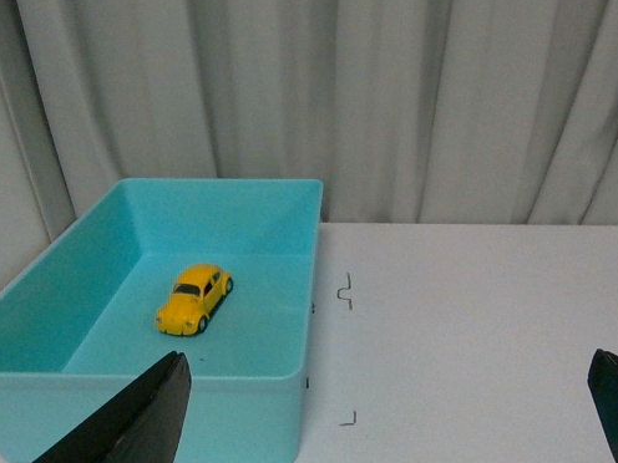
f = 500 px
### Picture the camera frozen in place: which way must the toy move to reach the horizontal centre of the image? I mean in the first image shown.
right

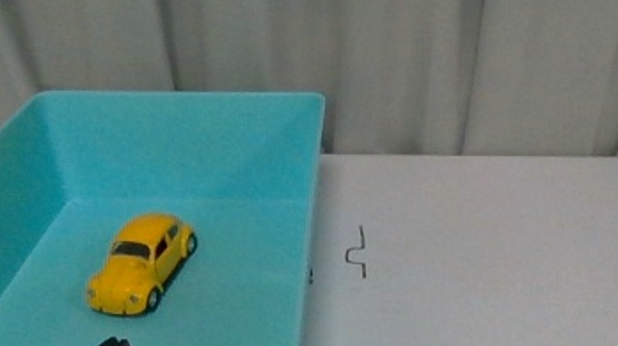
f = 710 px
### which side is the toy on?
left

